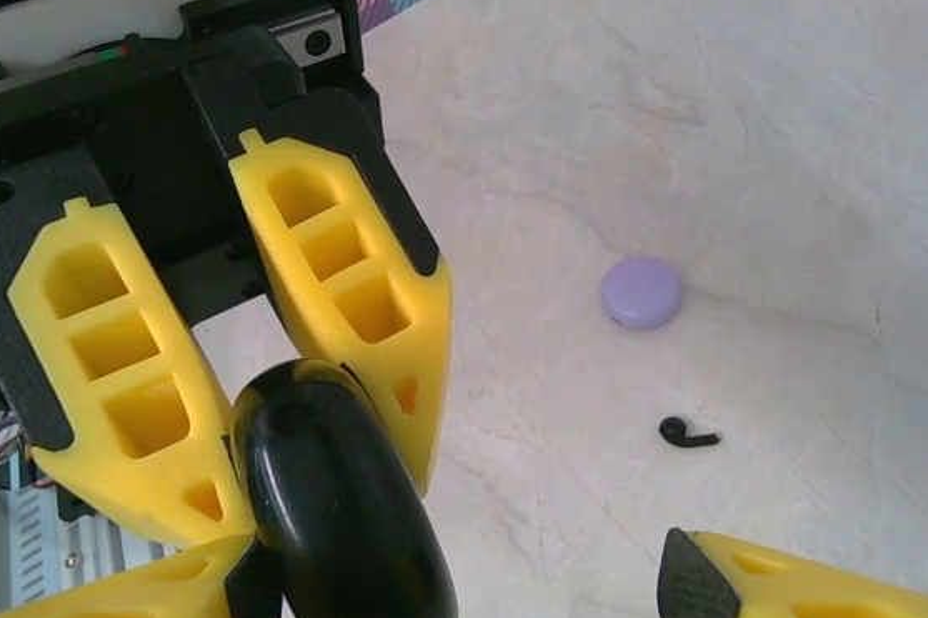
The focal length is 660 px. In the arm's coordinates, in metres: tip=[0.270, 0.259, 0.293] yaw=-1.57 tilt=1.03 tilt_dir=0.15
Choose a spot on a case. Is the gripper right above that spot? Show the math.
Case: at (344, 538)
Spot straight below the gripper: (470, 569)
Gap right in the picture ≈ -0.010 m
Gap up in the picture ≈ 0.000 m
Picture right, in the arm's axes = (cos(yaw), sin(yaw)) = (cos(-1.57), sin(-1.57)) = (0.001, -1.000)
Picture up, in the arm's axes = (-sin(yaw), cos(yaw)) = (1.000, 0.001)
Move = gap right × picture right + gap up × picture up = -0.010 × (0.001, -1.000) + 0.000 × (1.000, 0.001) = (0.000, 0.010) m
Goal = tip + move = (0.270, 0.259) + (0.000, 0.010) = (0.270, 0.269) m
Length of the move = √(0.000² + 0.010²) = 0.010 m
Lined up (within 0.02 m)? 0.010 < 0.02, so yes
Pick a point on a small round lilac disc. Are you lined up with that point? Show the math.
Small round lilac disc: at (643, 292)
Spot straight below the gripper: (470, 569)
Gap right in the picture ≈ 0.048 m
Gap up in the picture ≈ 0.210 m
Picture right, in the arm's axes = (cos(yaw), sin(yaw)) = (cos(-1.57), sin(-1.57)) = (0.001, -1.000)
Picture up, in the arm's axes = (-sin(yaw), cos(yaw)) = (1.000, 0.001)
Move = gap right × picture right + gap up × picture up = 0.048 × (0.001, -1.000) + 0.210 × (1.000, 0.001) = (0.210, -0.048) m
Goal = tip + move = (0.270, 0.259) + (0.210, -0.048) = (0.480, 0.211) m
Length of the move = √(0.210² + (-0.048)²) = 0.215 m
Lined up (within 0.02 m)? 0.215 ≥ 0.02, so no
